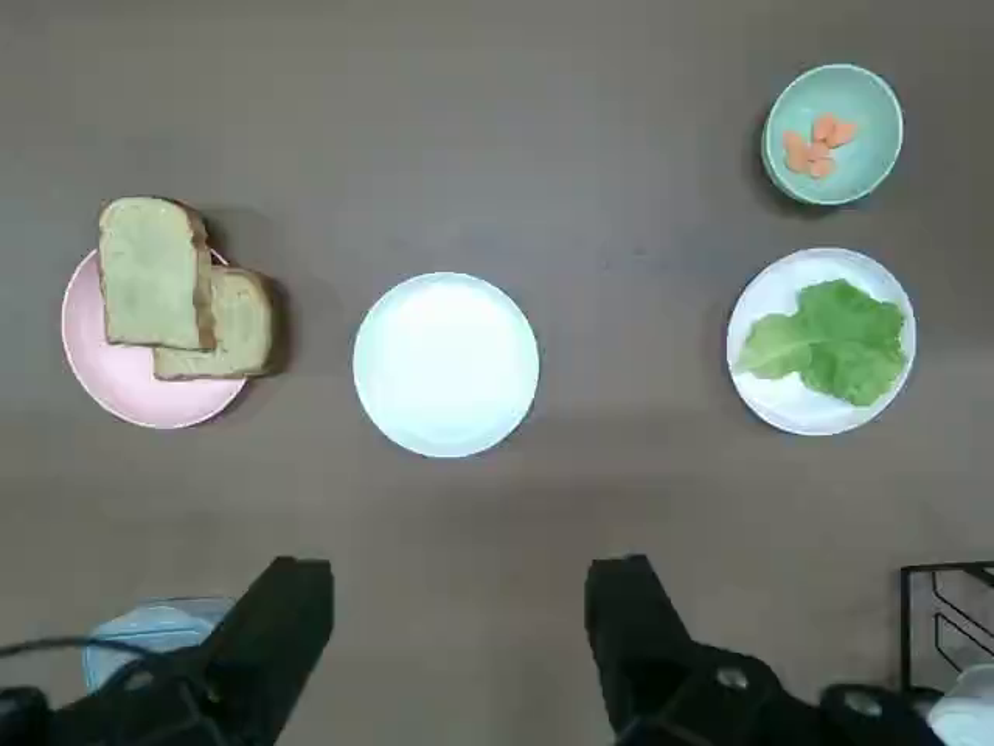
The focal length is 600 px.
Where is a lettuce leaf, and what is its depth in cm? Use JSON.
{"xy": [831, 336], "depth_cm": 58.9}
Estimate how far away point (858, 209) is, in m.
0.59
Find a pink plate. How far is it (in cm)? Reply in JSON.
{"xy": [93, 375], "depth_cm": 60.7}
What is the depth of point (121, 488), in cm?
64.5
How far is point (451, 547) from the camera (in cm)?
64.2
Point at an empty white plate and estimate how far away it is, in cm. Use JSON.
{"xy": [446, 366], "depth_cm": 61.1}
